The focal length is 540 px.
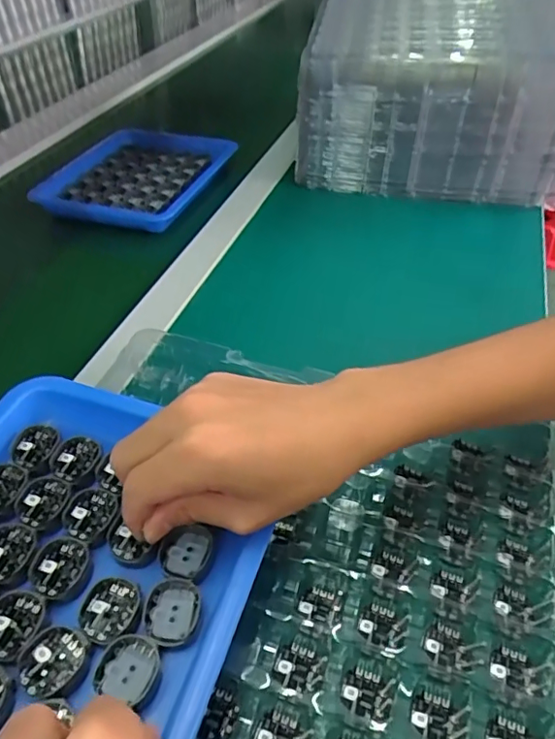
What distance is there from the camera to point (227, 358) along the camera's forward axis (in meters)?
0.39

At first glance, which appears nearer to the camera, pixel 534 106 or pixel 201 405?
pixel 201 405

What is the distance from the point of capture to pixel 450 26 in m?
0.62

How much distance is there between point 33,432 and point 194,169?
1.513 ft

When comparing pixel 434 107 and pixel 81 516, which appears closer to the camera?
pixel 81 516

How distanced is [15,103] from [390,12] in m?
0.91

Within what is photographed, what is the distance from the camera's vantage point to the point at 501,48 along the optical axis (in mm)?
565

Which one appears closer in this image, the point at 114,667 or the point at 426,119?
the point at 114,667

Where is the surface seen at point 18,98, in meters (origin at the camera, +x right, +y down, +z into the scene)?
(-0.576, -0.604, 1.207)

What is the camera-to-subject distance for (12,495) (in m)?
0.29

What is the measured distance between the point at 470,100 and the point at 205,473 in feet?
1.67

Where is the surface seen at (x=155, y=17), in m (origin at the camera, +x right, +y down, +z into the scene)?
(-0.359, -1.038, 1.599)

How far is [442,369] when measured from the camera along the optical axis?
0.906 ft

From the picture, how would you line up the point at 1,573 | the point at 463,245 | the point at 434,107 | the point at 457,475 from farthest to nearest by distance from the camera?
the point at 463,245
the point at 434,107
the point at 457,475
the point at 1,573

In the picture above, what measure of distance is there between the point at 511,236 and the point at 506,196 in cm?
6.1

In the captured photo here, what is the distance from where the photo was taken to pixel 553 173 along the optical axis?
23.51 inches

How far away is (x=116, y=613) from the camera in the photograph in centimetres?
24.8

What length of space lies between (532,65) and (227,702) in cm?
62.8

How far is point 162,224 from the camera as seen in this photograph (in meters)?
0.57

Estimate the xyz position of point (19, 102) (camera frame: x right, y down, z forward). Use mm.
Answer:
(-578, -600, 1216)

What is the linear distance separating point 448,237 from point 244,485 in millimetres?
524

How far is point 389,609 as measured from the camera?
280 millimetres

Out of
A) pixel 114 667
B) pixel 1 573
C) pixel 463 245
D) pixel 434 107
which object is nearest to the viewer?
pixel 114 667
